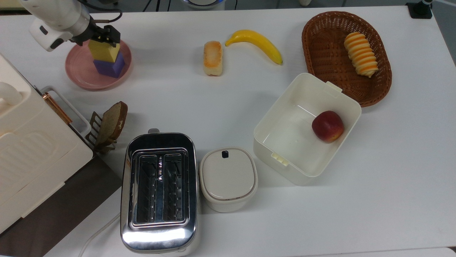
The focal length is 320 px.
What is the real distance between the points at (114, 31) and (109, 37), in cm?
2.1
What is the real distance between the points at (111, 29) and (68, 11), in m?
0.16
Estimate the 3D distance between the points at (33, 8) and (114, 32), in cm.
24.4
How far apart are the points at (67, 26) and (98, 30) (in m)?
0.13
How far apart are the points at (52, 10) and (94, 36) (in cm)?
20.7
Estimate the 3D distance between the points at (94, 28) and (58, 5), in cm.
17.1
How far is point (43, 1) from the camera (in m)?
0.56
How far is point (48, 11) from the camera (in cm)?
59.0
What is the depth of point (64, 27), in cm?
66.2
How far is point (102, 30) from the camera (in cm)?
78.7
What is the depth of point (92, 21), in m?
0.75
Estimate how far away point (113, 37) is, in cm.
80.0
